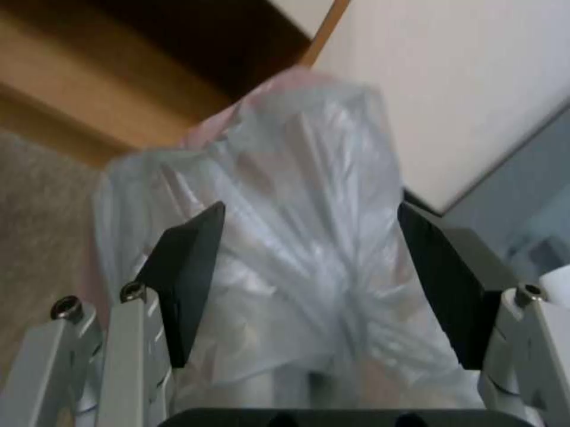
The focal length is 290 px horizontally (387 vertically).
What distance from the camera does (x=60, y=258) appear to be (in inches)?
12.80

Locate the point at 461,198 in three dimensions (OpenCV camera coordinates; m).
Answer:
(0.615, -0.039, 1.010)

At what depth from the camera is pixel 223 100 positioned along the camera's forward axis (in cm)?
51.8

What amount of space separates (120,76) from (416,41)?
23.94 inches

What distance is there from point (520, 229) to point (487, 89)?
0.333 metres

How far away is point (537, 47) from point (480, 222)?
0.410 metres

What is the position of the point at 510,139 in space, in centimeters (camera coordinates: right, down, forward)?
(67.9, -16.8, 86.7)

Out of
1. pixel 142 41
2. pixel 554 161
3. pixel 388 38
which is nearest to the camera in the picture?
pixel 142 41

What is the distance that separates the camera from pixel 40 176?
344 mm

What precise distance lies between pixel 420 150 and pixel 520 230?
33.8cm

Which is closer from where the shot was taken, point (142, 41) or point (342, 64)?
point (142, 41)

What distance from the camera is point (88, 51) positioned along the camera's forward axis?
0.383 m

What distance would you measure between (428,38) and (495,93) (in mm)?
263

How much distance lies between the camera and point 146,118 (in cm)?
39.4

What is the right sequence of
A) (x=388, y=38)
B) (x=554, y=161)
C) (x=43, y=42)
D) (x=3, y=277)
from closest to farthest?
(x=3, y=277) → (x=43, y=42) → (x=388, y=38) → (x=554, y=161)

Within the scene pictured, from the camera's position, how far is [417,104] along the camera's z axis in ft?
2.484

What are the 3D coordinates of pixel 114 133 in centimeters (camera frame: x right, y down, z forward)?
(-21.1, -7.4, 35.4)

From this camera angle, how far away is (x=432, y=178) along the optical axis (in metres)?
0.933

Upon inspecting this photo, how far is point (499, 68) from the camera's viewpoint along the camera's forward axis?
71.9 centimetres

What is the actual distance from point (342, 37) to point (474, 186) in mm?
663

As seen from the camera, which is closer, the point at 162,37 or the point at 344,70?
the point at 162,37

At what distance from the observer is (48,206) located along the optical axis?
1.105 feet

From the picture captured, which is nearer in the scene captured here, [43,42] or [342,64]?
[43,42]
